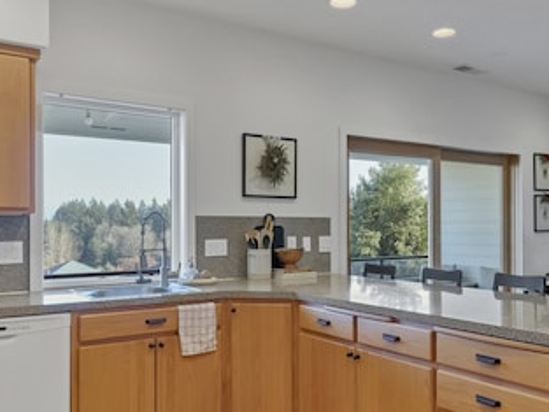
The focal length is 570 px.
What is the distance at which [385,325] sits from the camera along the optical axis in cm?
261

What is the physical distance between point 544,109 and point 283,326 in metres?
4.36

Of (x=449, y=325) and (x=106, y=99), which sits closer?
(x=449, y=325)

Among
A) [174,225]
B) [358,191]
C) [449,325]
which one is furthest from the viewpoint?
[358,191]

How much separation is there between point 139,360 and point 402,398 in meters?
1.40

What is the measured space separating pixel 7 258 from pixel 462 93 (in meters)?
4.11

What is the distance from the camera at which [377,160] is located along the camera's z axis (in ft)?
16.2

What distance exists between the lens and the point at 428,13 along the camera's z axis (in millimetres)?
3804

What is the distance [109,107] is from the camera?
3.77 meters

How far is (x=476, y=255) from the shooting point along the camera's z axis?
570 cm

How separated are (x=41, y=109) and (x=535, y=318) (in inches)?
114

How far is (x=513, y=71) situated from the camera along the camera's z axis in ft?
16.8

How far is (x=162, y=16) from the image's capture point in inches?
152

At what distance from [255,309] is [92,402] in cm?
97

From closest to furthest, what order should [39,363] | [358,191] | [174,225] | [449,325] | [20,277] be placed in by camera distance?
[449,325] → [39,363] → [20,277] → [174,225] → [358,191]

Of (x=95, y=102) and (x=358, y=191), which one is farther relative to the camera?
(x=358, y=191)

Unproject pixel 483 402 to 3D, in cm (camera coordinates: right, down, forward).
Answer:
(80, 76, 210)

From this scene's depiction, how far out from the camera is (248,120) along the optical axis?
4.14 m

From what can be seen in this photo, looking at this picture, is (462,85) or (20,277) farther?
(462,85)

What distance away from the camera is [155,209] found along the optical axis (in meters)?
3.92

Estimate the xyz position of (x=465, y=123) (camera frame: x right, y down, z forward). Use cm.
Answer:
(185, -79, 536)

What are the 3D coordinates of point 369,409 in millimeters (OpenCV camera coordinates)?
(464, 990, 2701)
